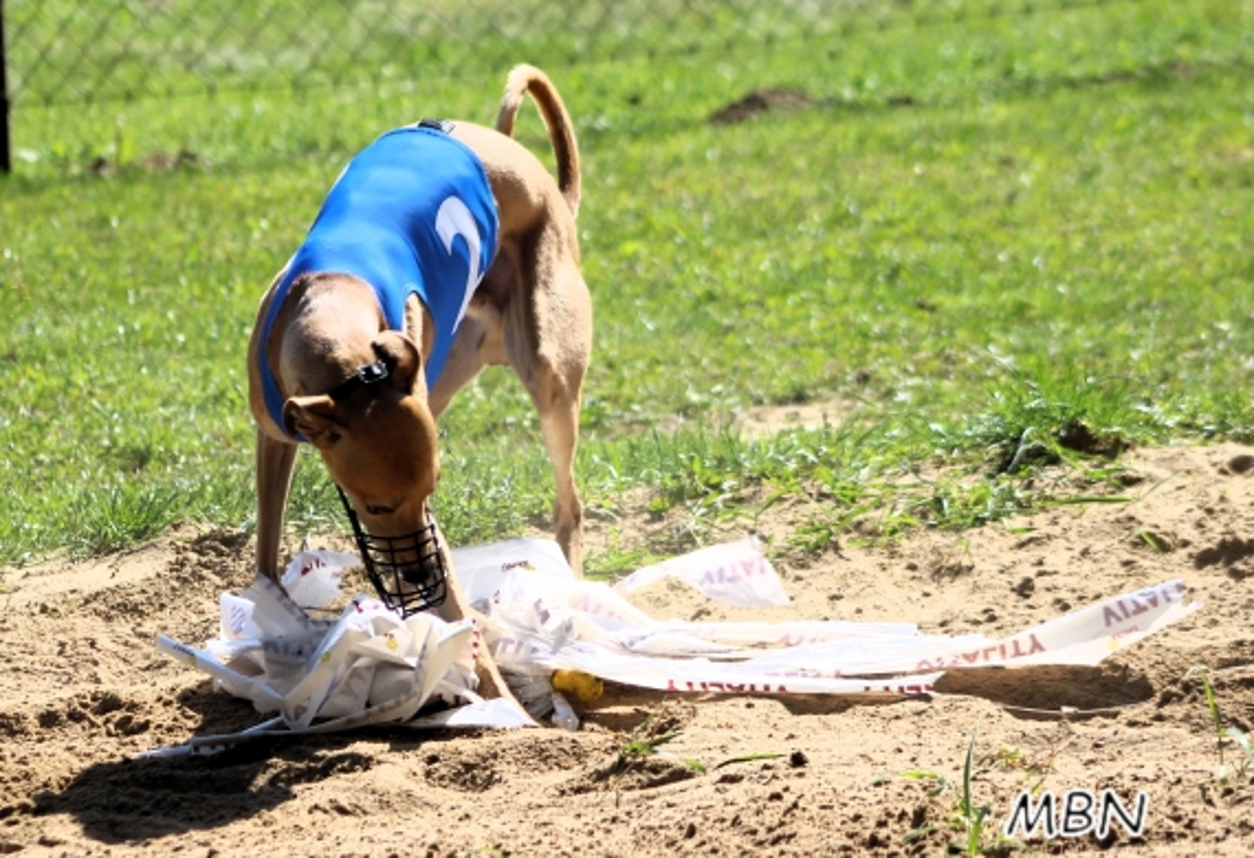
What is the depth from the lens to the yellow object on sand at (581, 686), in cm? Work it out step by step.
Edges: (552, 674), (602, 696)
Physical size across the line of sight ≈ 14.3 cm
Apparent size = √((602 - 552)² + (696 - 674)²) = 55 px
Focal length ≈ 3590 px
Depth = focal length × physical size / apparent size = 3590 × 14.3 / 55 = 933.4 cm
